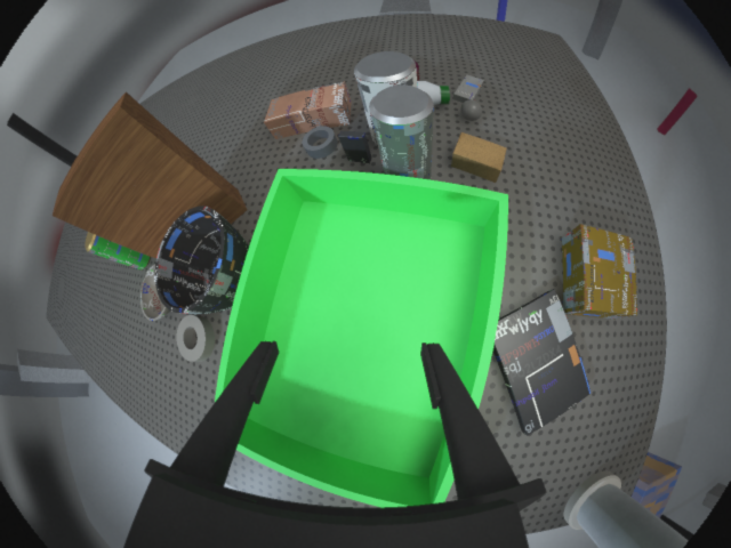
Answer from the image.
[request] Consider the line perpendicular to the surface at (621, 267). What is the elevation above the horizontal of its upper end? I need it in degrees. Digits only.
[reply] 90
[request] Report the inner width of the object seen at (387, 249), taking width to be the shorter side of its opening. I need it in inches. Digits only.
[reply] 8.7
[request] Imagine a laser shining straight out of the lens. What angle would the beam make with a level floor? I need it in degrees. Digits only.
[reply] 73
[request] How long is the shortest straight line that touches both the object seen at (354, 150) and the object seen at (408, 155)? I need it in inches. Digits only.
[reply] 1.4
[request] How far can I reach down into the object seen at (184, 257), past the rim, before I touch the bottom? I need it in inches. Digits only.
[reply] 3.3
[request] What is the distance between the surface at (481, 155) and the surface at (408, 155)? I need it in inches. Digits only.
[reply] 4.6
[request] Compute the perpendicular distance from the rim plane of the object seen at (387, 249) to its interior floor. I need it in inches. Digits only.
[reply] 2.4
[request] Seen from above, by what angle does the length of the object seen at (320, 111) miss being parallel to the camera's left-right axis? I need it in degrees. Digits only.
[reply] 0
